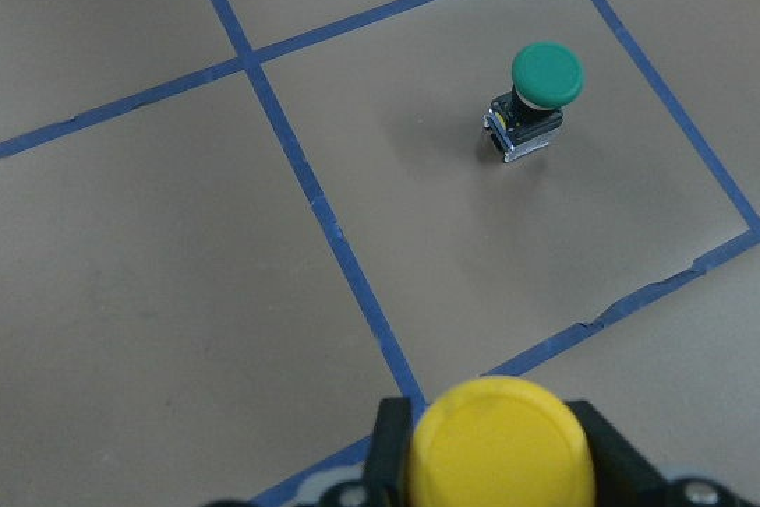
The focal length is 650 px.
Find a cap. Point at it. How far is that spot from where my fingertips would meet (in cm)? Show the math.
Where the fingertips would meet: pixel (487, 436), depth ≈ 16.0 cm
Cap: pixel (499, 460), depth ≈ 13.3 cm
Ahead = object depth - fingertip depth = 13.3 - 16.0 = -2.7 cm
Right of the fingertips ≈ 0.1 cm
Down from the fingertips ≈ -0.5 cm
Straight-line distance = √(ahead² + right² + down²) = √((-2.7)² + 0.1² + (-0.5)²) = 2.7 cm
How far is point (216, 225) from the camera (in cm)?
37.1
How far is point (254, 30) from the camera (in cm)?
41.6
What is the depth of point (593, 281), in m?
0.38
